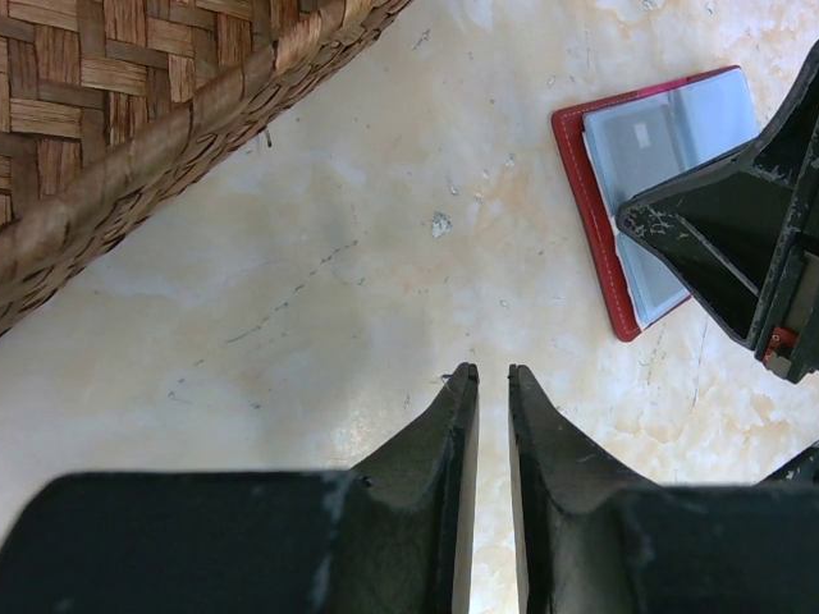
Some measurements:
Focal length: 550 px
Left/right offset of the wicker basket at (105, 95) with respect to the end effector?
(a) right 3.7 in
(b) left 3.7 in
b

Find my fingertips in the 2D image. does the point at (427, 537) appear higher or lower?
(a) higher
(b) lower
b

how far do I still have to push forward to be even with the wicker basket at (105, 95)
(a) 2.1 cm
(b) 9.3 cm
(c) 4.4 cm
c

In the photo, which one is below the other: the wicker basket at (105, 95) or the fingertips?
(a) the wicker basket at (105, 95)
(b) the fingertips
b

